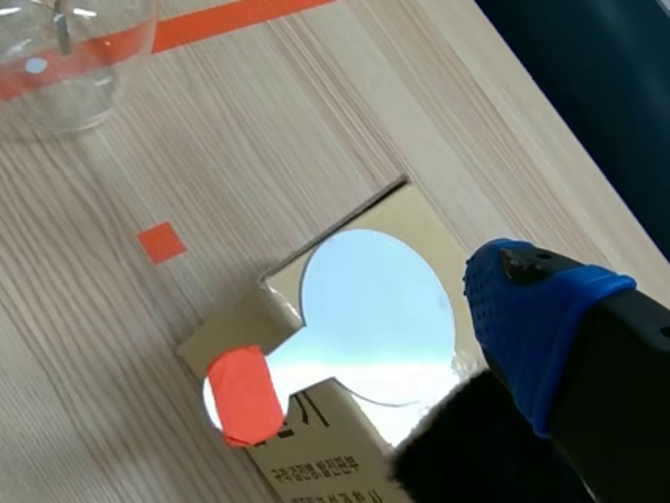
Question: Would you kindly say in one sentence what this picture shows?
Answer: It shows a shiny disc with a taped handle lying on a cardboard box on a wood-grain table, with a gripper close by and a clear glass vessel in the corner.

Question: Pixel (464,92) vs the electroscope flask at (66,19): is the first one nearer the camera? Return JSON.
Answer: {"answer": false}

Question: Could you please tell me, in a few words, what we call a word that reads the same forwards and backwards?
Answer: A palindrome

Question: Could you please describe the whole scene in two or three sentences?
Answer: A shiny, pale disc with a short handle wrapped in orange-red tape rests on a tan cardboard box with Korean writing on it. The box sits on a light wood-grain table marked with orange-red tape, and a clear glass vessel stands at the upper left. A black gripper finger with a blue cover reaches in from the right.

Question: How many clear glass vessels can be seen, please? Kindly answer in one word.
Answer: One

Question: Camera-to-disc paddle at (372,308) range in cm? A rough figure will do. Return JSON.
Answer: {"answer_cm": 24}

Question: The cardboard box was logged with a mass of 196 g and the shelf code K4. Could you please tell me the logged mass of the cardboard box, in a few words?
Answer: 196 g

